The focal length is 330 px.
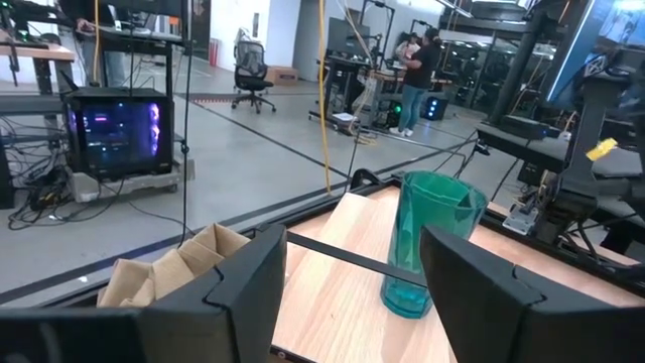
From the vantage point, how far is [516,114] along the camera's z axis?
114.9 cm

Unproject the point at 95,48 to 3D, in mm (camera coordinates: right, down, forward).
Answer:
(-1708, -1007, 2395)

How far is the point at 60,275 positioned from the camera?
1472mm

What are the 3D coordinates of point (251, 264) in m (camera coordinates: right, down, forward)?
(-0.017, 0.019, 0.076)

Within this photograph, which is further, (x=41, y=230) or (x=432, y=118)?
(x=432, y=118)

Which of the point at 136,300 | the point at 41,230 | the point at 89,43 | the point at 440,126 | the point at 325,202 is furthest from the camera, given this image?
the point at 440,126

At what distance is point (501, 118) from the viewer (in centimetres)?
117.5

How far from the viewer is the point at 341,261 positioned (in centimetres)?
45.9

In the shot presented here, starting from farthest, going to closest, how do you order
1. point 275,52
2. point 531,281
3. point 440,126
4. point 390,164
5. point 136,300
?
point 275,52 > point 440,126 > point 390,164 > point 136,300 > point 531,281

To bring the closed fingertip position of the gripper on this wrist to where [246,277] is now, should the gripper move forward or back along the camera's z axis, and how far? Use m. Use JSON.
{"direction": "back", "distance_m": 0.041}

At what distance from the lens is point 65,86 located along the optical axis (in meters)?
1.902

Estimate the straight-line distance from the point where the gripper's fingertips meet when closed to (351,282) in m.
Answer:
0.331

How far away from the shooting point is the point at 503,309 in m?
0.064

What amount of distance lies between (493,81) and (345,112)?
2293mm

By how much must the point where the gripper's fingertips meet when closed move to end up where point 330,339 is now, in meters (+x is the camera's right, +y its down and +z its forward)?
(-0.005, 0.141, 0.226)

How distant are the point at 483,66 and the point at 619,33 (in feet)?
15.160

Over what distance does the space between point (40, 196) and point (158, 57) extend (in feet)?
4.714

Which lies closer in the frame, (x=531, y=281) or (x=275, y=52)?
(x=531, y=281)

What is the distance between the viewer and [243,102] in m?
5.267

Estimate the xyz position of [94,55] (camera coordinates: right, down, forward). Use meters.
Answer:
(-1.729, -0.962, 2.414)

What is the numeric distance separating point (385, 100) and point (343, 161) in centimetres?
174.8

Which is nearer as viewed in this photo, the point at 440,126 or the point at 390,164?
the point at 390,164

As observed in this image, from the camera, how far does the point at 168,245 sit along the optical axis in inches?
70.78

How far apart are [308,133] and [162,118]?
2371mm

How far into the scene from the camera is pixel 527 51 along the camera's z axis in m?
1.057

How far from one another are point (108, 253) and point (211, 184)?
102.7 cm

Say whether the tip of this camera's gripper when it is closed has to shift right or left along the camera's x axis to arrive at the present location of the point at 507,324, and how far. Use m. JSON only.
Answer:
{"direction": "right", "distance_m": 0.026}
